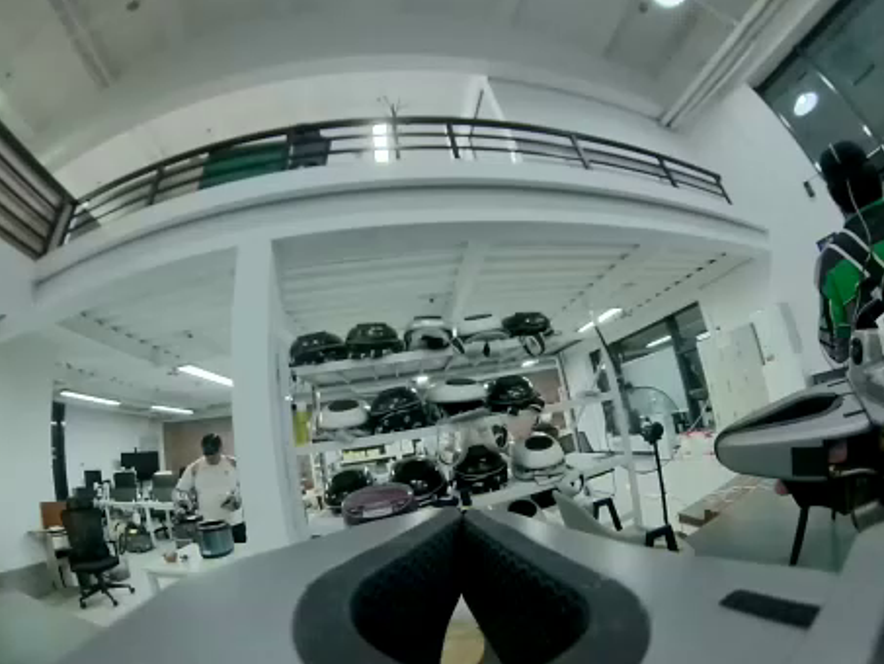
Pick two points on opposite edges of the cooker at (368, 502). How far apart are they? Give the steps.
True size ≈ 24.1 cm
Edge pixels: (342, 509), (415, 492)
Size in the image = √((415 - 342)² + (509 - 492)²) = 75 px
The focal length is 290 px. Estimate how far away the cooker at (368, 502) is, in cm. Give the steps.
Depth = focal length · true size / size in the image = 290 · 24.1 / 75 = 93.2 cm
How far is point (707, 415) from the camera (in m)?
3.81
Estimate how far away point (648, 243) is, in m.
2.27
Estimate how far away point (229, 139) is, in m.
1.75
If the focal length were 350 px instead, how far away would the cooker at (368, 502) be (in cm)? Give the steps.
Depth = focal length · true size / size in the image = 350 · 24.1 / 75 = 112.5 cm
